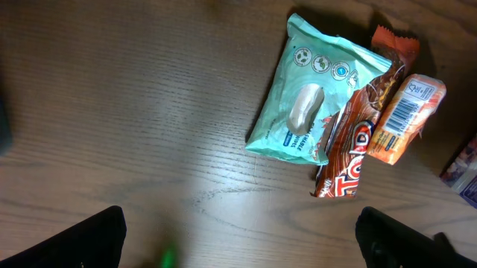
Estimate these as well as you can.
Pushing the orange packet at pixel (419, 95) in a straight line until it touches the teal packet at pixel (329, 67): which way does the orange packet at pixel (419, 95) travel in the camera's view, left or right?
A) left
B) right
A
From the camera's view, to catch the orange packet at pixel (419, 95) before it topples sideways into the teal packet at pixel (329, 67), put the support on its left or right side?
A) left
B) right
A
